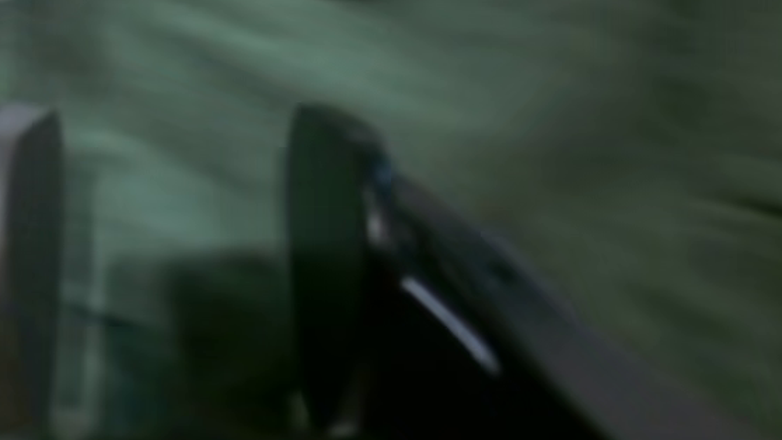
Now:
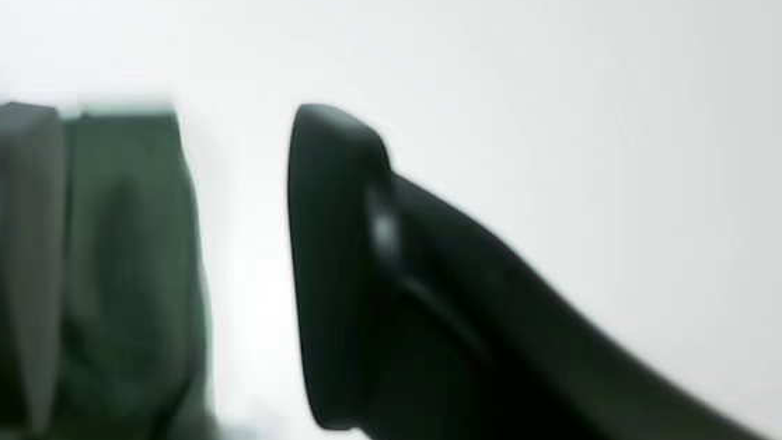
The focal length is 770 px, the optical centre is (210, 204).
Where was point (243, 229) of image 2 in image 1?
out of view
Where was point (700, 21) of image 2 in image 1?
out of view
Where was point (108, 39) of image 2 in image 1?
out of view
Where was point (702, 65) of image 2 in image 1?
out of view
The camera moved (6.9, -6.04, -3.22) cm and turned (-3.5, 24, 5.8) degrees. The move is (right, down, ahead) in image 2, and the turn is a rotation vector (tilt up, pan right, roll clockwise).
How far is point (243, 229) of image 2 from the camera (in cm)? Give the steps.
Same point in image 1: out of view, so can't triangulate
Depth by eye ≈ 23.0 cm
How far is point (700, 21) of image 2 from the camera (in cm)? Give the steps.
Same point in image 1: out of view, so can't triangulate
Depth by eye ≈ 24.7 cm
